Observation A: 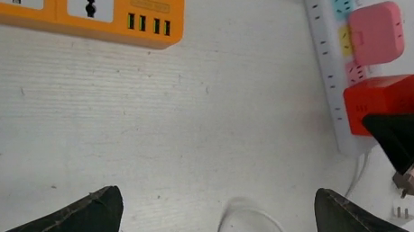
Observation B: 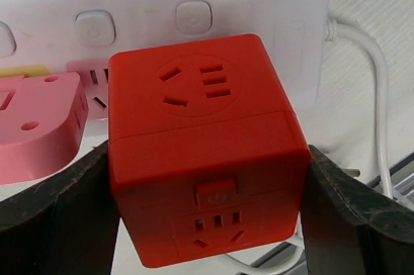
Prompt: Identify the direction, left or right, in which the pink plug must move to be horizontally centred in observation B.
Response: right

